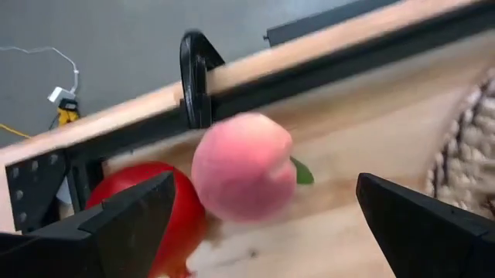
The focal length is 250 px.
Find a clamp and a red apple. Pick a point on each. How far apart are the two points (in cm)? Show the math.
Clamp: at (197, 81), depth ≈ 18.6 cm
Red apple: at (187, 218), depth ≈ 15.8 cm
Offset in the image plane ≈ 9.3 cm
Depth offset = 18.6 - 15.8 = 2.8 cm
Straight-line distance = √(offset in the image plane² + depth offset²) = √(9.3² + 2.8²) = 9.7 cm
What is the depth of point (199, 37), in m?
0.190
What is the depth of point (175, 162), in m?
0.216
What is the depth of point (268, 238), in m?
0.197
